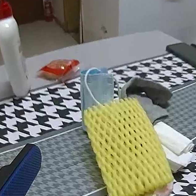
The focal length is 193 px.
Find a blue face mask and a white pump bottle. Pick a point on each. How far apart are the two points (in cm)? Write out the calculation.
Blue face mask: pixel (97, 87), depth ≈ 23.2 cm
White pump bottle: pixel (11, 49), depth ≈ 27.8 cm
Difference in the image plane ≈ 16.5 cm
Depth difference = 27.8 - 23.2 = 4.6 cm
Distance = sqrt(difference in the image plane^2 + depth difference^2) = sqrt(16.5^2 + 4.6^2) = 17.1 cm
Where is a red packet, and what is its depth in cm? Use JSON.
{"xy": [58, 68], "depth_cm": 37.7}
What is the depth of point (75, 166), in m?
0.225
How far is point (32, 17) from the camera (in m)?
3.313
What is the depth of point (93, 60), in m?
0.452
